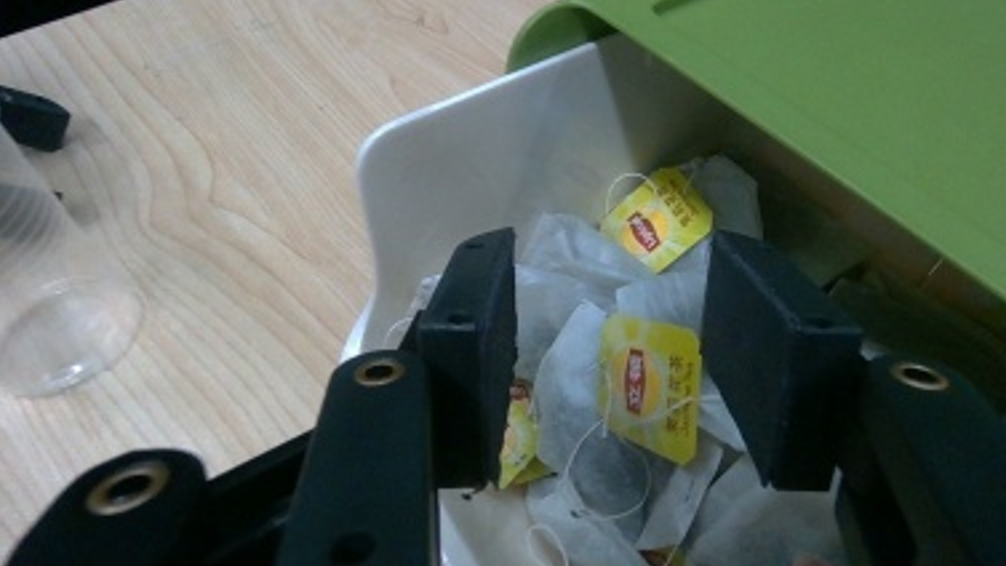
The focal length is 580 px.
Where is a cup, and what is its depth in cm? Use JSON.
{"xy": [65, 303], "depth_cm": 20.0}
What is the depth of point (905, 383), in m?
0.066
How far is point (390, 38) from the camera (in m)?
0.341
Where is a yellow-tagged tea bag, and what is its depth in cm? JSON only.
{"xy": [652, 351], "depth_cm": 13.4}
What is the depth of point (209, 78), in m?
0.315
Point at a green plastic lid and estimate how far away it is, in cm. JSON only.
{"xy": [911, 49], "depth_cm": 12.6}
